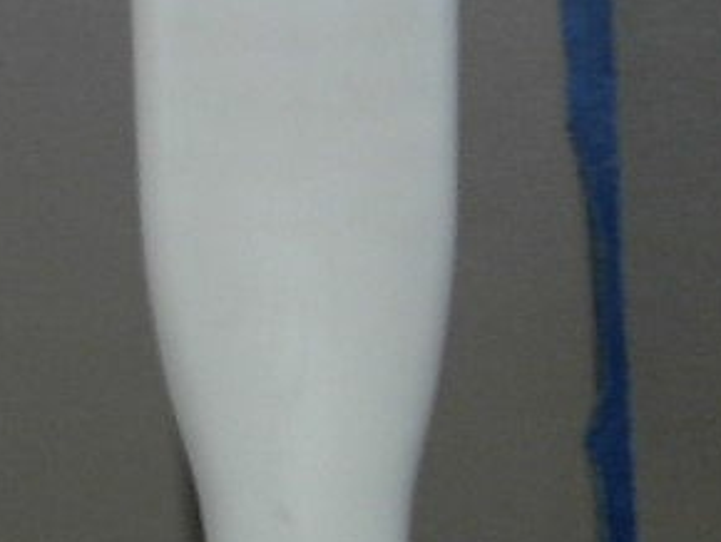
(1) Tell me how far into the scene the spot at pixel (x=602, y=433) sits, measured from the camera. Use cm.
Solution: 24.6 cm
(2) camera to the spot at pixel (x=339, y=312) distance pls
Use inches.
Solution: 4.9 in
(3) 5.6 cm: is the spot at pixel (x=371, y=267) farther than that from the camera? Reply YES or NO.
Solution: YES
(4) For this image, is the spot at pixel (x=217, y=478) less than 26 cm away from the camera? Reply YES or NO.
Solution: YES
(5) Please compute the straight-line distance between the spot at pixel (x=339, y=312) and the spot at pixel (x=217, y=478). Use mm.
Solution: 23 mm
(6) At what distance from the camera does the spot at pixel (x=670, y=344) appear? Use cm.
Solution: 24.4 cm
